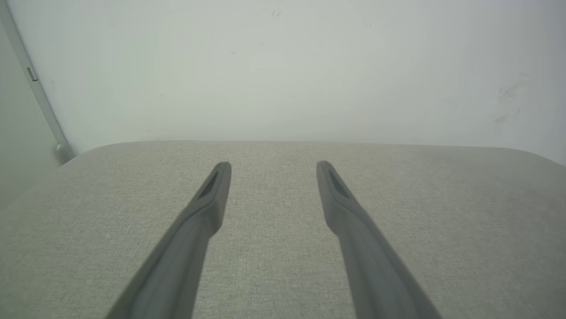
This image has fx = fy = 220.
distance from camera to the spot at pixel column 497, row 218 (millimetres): 285
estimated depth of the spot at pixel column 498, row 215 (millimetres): 291
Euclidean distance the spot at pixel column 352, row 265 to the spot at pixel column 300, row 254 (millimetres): 181
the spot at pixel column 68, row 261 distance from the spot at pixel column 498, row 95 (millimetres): 1027
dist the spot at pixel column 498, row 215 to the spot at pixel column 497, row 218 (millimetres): 10
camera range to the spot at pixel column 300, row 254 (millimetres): 232
